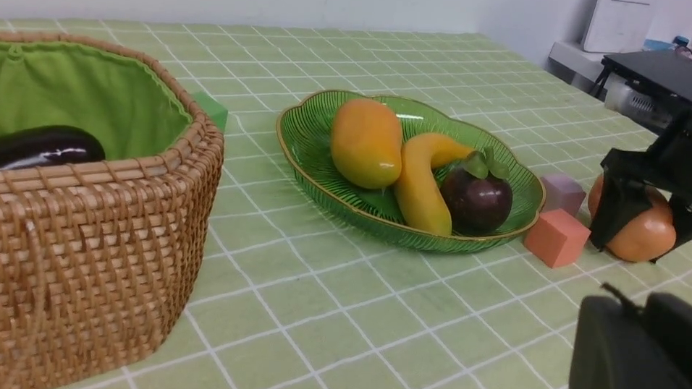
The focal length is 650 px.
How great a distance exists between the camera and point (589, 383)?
0.105m

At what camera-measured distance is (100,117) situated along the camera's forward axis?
1.309 ft

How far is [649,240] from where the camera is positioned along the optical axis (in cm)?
52.8

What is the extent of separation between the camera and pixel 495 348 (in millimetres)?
446

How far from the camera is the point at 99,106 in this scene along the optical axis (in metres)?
0.396

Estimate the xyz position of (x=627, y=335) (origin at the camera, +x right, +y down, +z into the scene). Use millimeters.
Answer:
(43, 21, 98)

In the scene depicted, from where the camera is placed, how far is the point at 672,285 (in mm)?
570

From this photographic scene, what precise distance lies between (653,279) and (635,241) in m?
0.062

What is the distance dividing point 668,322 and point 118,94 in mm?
353

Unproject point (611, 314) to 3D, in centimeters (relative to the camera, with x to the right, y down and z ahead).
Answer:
(4.3, 1.9, 10.4)

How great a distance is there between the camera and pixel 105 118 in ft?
1.311

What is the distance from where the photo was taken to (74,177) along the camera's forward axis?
0.934ft

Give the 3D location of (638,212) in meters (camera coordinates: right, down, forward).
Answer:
(0.237, 0.015, 0.521)

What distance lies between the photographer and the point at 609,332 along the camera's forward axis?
0.326 feet

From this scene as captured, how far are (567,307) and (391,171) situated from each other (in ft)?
0.577
